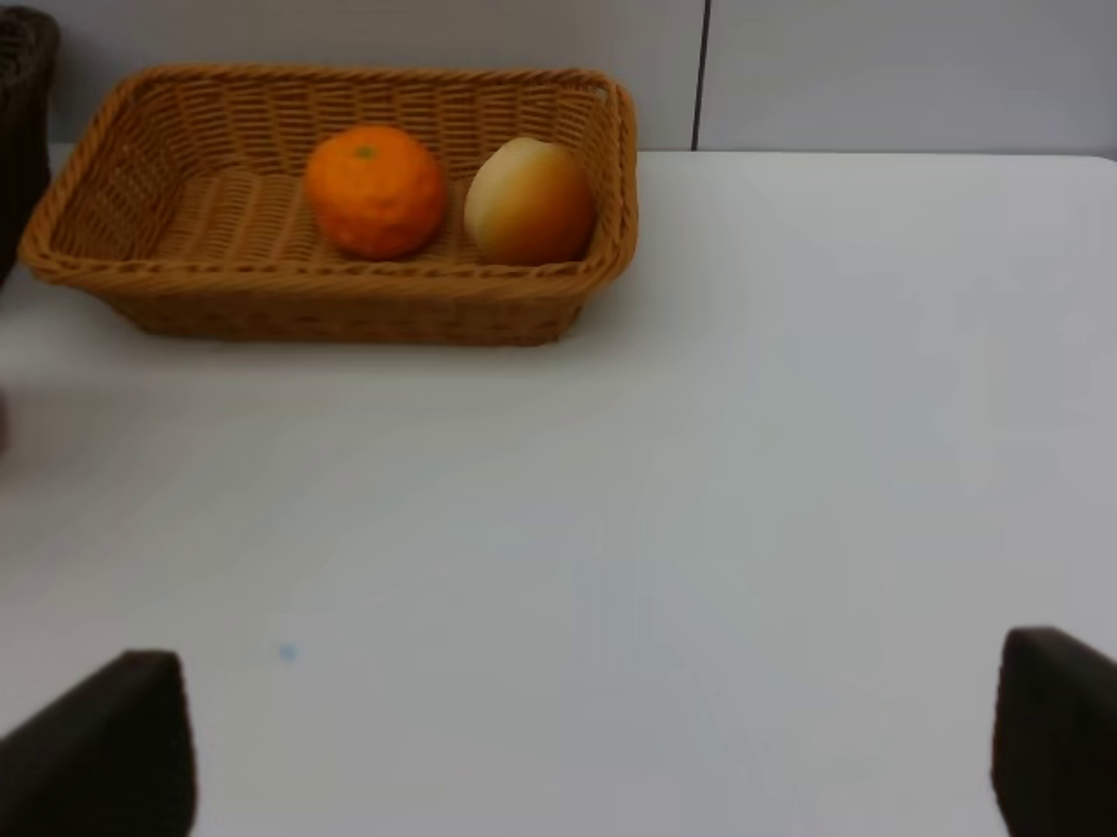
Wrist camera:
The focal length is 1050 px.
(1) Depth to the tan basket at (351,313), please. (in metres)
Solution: Approximately 0.528m
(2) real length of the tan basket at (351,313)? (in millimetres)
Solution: Approximately 301mm
